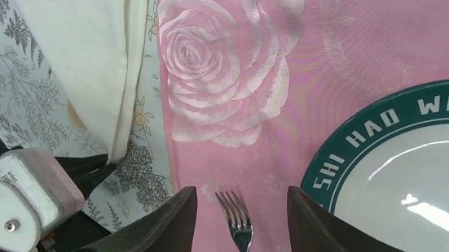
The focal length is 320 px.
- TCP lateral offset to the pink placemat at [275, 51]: right 23mm
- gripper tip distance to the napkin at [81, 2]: 274mm
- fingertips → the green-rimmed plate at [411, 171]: 128mm
